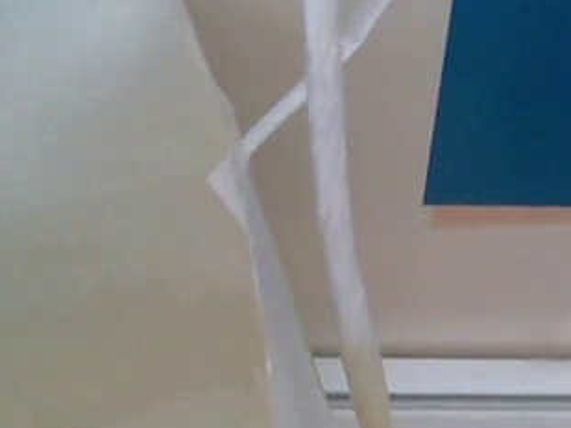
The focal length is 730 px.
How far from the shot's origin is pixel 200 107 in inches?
9.73

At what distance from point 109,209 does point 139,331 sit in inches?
3.19

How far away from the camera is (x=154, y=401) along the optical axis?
0.370 meters

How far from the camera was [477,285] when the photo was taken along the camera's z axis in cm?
35.1

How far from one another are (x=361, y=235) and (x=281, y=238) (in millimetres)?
36

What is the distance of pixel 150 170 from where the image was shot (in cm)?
26.7

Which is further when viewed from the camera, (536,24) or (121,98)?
(121,98)

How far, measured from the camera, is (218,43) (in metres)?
0.231

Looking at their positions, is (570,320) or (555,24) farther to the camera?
(570,320)

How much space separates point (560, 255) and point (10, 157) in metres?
0.232

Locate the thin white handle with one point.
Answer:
[346, 238]

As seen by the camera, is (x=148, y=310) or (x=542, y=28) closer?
(x=542, y=28)

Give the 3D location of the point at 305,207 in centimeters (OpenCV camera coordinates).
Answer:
(0.9, -0.3, 30.9)

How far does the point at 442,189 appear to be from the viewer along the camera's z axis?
0.944ft

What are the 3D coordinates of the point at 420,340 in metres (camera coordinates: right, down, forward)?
(0.077, 0.072, 0.406)

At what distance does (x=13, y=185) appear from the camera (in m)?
0.264

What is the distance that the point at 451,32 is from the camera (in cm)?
22.0

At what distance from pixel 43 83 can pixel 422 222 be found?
15.8 cm
